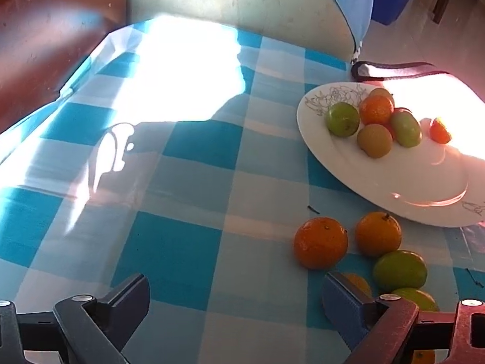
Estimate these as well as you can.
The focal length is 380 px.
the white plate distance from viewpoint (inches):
11.5
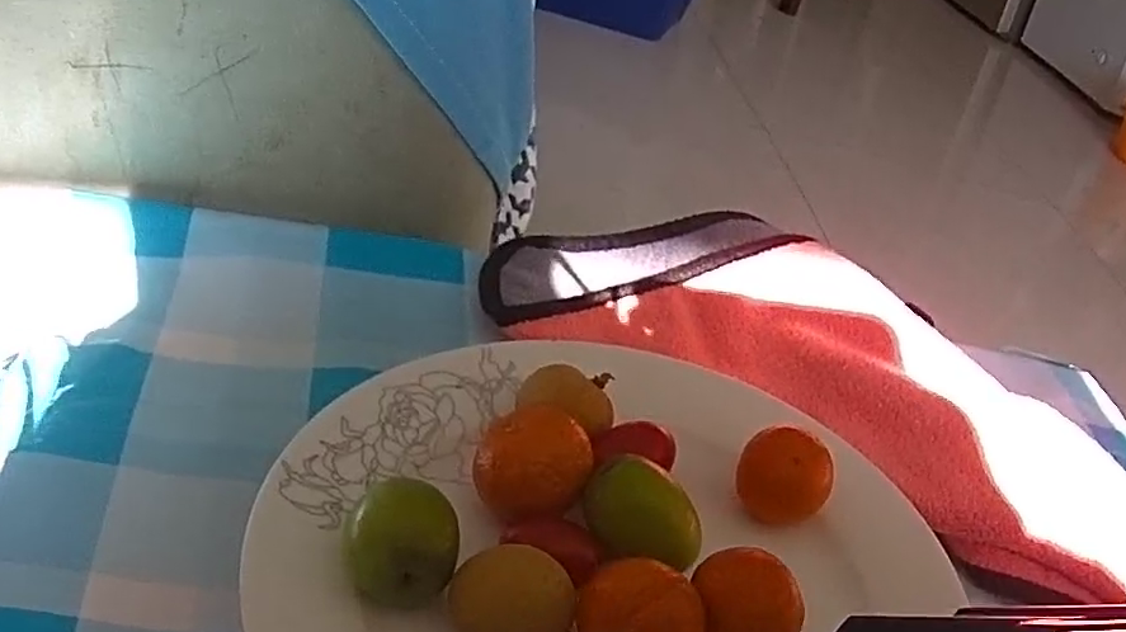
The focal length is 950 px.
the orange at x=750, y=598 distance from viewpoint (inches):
8.8
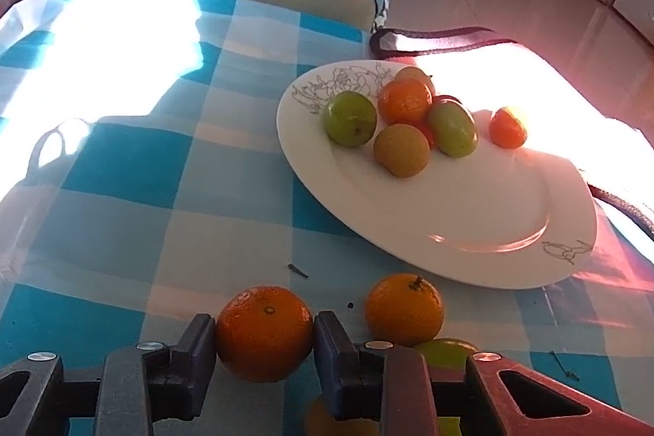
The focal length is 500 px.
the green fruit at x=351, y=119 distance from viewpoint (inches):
10.3
